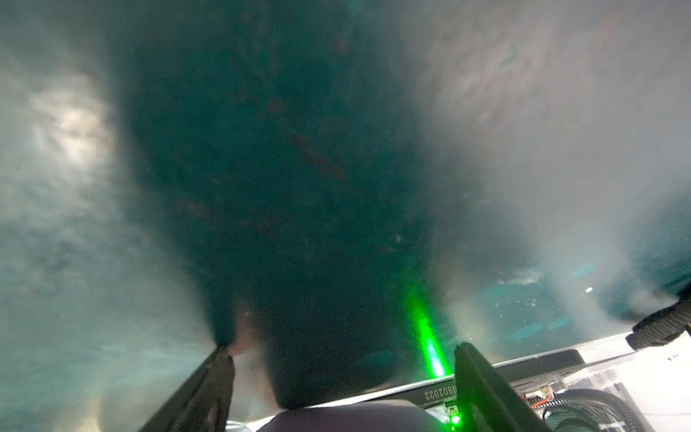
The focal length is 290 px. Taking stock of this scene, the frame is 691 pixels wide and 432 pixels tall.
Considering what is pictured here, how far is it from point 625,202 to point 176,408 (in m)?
0.124

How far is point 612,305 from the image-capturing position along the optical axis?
14.5cm

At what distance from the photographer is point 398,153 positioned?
0.052 meters

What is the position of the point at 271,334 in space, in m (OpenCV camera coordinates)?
(-0.023, 0.035, 0.095)

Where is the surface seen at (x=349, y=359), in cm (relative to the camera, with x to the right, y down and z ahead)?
(0.2, 5.5, 12.7)

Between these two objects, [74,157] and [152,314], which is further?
[152,314]

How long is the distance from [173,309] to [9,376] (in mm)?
55

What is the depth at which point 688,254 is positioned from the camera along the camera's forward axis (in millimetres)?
114

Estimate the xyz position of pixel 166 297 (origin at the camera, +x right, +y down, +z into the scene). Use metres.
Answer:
(-0.042, 0.018, 0.070)

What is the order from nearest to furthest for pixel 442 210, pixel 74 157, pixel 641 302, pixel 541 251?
pixel 74 157 < pixel 442 210 < pixel 541 251 < pixel 641 302

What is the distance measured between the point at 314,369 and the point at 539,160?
11.1cm

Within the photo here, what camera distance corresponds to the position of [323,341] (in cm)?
10.7

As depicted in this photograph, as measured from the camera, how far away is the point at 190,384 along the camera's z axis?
8.0cm

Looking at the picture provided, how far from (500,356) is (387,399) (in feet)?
0.251

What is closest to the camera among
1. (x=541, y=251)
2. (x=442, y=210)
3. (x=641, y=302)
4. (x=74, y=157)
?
(x=74, y=157)

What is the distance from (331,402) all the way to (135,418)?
9.7cm

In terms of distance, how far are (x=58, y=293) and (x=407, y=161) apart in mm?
77

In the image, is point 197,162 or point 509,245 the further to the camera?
point 509,245

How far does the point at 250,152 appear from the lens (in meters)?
0.046

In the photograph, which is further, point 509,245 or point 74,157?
point 509,245

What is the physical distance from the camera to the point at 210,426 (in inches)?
3.42

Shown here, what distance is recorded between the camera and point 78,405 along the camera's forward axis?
4.27 inches

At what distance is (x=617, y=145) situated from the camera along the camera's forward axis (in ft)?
0.205
